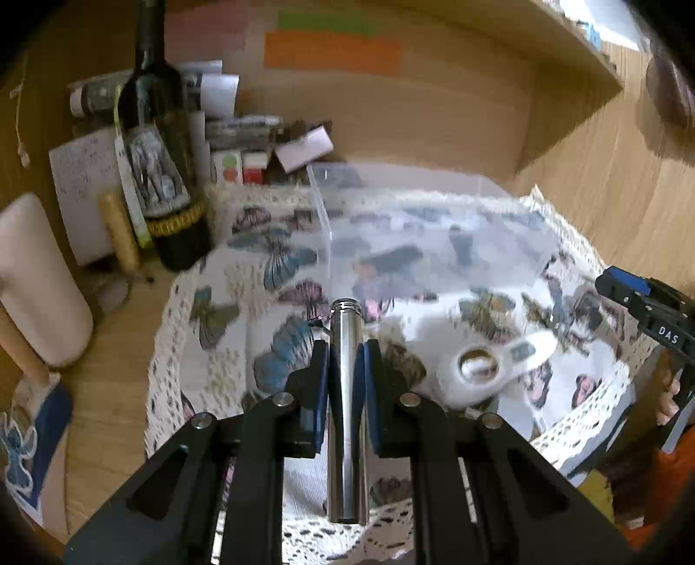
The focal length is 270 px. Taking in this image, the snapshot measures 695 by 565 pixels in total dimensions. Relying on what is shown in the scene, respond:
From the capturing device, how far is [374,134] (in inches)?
15.37

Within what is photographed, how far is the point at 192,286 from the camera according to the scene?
0.226m

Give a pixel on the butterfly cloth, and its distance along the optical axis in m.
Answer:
(226,339), 0.186 m

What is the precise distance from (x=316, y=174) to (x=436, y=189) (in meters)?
0.179

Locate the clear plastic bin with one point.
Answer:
(435, 226)

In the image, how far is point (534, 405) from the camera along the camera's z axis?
0.157m

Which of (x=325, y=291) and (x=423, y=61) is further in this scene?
(x=423, y=61)

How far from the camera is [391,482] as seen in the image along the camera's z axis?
4.78 inches

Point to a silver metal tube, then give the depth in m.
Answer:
(345, 391), 0.094 m

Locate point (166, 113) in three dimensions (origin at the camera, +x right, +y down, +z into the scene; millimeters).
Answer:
(-153, -142, 153)

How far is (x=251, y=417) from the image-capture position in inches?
2.56

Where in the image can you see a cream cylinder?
(39, 278)

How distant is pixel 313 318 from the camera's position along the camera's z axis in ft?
0.695

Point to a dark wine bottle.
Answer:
(161, 174)

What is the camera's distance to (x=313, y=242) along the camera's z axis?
0.293 m

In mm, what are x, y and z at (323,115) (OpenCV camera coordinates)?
(-36, -254, 352)

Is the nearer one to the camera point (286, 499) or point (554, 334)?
point (286, 499)

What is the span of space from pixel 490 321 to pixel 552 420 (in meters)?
0.115

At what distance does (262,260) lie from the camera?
0.258 meters

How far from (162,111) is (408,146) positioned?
0.385 m

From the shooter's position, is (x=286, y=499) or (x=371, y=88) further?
(x=371, y=88)

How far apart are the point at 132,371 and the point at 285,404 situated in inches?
7.27
